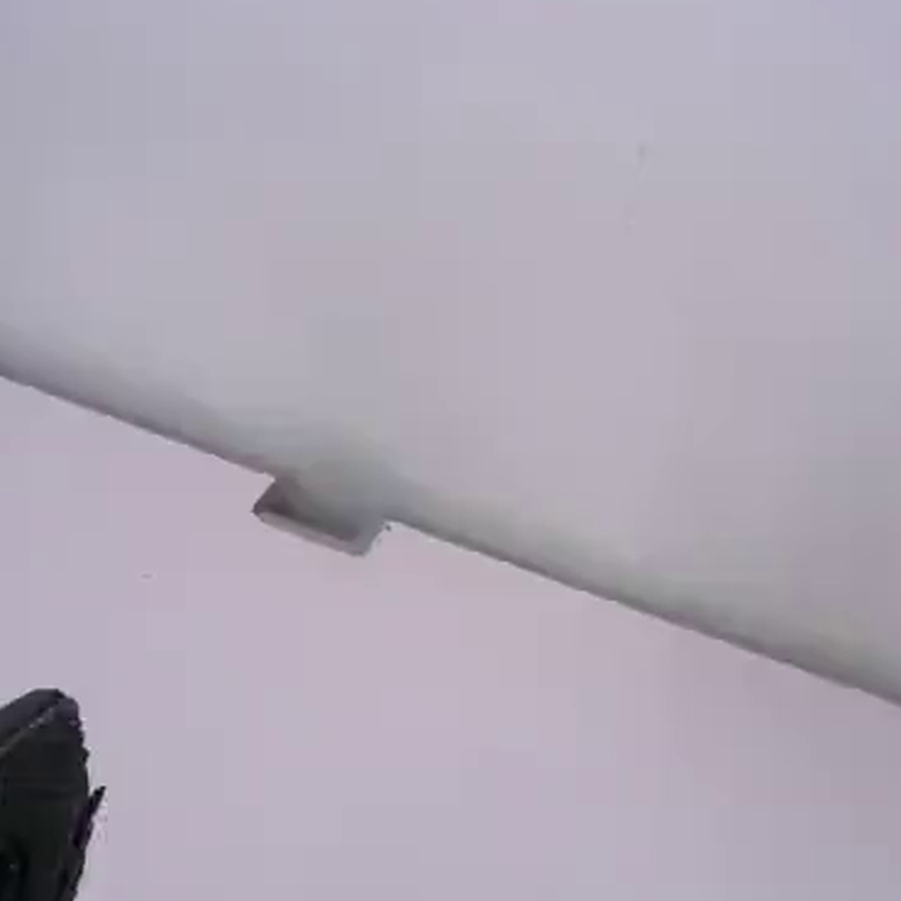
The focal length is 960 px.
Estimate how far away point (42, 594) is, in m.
0.439
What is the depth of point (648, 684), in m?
0.462
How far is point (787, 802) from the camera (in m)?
0.425
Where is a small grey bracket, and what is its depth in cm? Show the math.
Position in the image: (284, 509)
Edge pixels: (261, 494), (372, 541)
Size in the image = sqrt((372 - 261)**2 + (541 - 494)**2) = 121 px
True size ~ 6.7 cm
Depth = focal length * true size / size in the image = 960 * 6.7 / 121 = 53.2 cm
